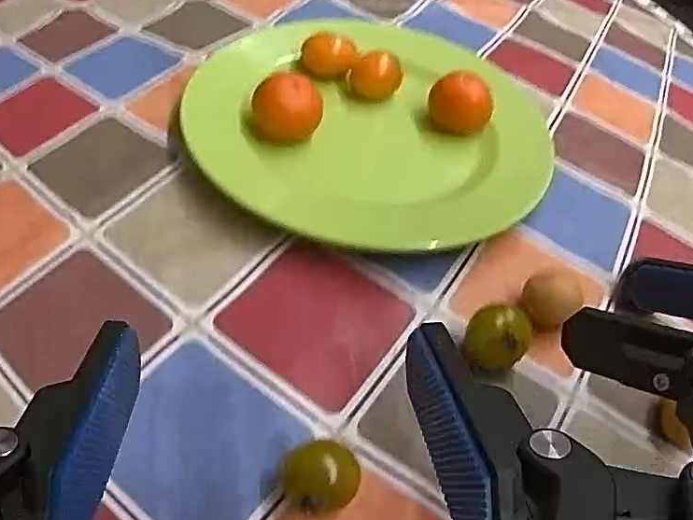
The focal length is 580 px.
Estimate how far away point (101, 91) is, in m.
0.367
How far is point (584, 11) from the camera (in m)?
0.521
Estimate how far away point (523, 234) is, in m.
0.283
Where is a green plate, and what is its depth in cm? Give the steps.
Pixel: (380, 182)
Edge pixels: (179, 111), (553, 162)
Apparent span = √((553 - 179)² + (162 - 111)²) = 377 px
Real span ≈ 21.4 cm
Depth = focal length · real span / apparent span = 580 · 21.4 / 377 = 32.9 cm
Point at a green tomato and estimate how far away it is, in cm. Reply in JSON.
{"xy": [323, 473], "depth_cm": 17.1}
